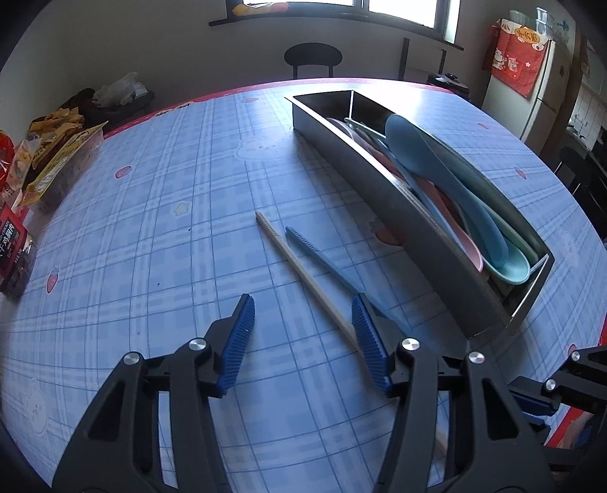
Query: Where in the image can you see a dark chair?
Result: x=312, y=57
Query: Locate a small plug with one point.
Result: I'd need a view that shows the small plug, and this one doesn't.
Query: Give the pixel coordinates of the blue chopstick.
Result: x=322, y=259
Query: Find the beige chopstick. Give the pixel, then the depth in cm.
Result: x=300, y=266, 14.1cm
